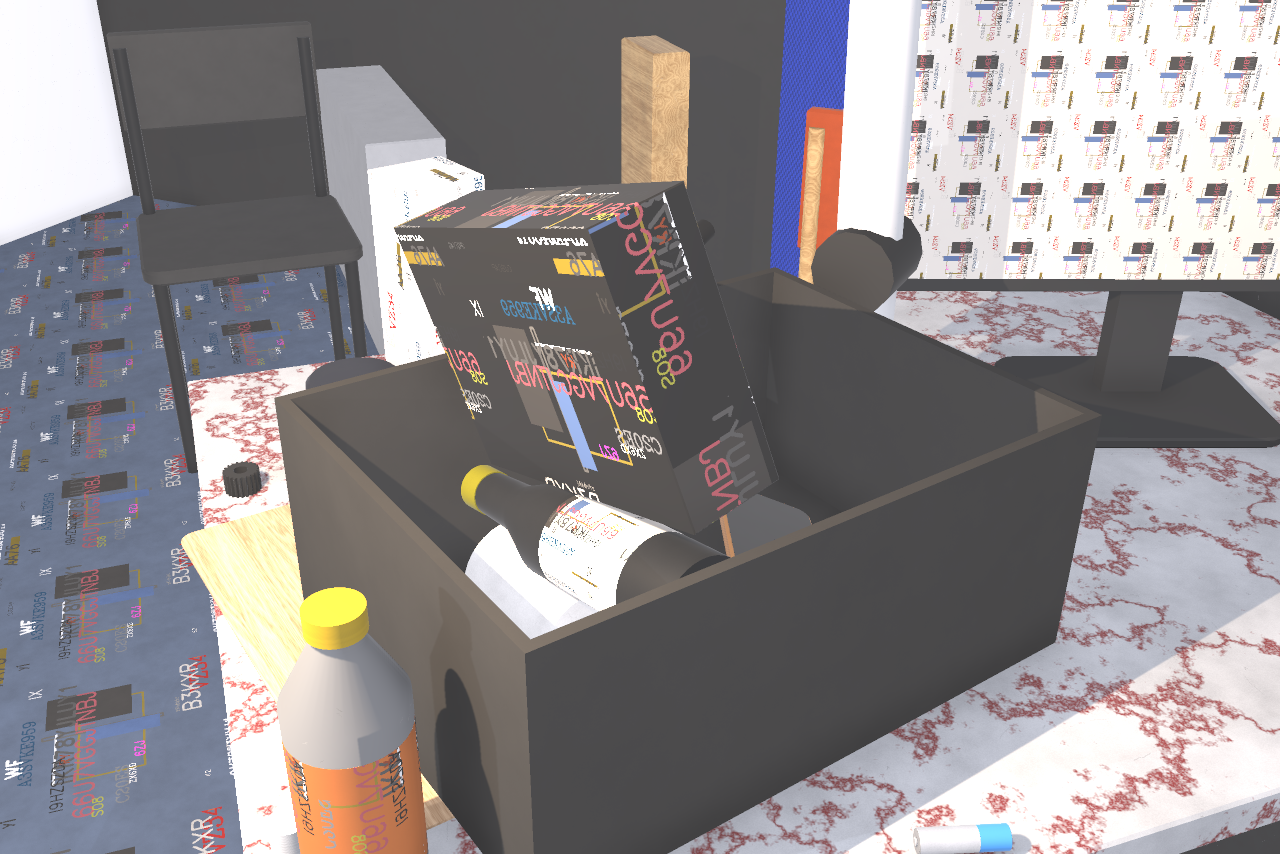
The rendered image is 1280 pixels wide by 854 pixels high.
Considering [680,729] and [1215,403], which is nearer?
[680,729]

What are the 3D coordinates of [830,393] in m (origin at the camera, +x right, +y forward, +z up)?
(0.143, 0.937, 0.025)

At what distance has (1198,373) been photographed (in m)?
1.18

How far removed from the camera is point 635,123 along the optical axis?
241.8 cm

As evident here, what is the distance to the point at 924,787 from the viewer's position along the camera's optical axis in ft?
2.33

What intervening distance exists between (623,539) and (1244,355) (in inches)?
33.03

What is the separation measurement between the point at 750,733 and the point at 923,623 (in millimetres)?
130

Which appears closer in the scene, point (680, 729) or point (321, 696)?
point (321, 696)

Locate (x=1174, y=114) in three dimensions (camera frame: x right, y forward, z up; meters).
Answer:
(0.434, 1.012, 0.254)

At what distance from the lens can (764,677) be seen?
0.65 meters

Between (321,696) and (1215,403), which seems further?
(1215,403)

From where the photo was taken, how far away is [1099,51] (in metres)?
0.99

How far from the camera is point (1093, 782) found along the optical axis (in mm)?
715

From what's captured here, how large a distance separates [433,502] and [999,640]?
38.2cm

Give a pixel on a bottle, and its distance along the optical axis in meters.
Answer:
(585, 539), 0.693 meters

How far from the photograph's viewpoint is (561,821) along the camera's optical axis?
1.975ft

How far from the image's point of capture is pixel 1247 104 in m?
1.01

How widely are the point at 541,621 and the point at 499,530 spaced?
0.08 metres
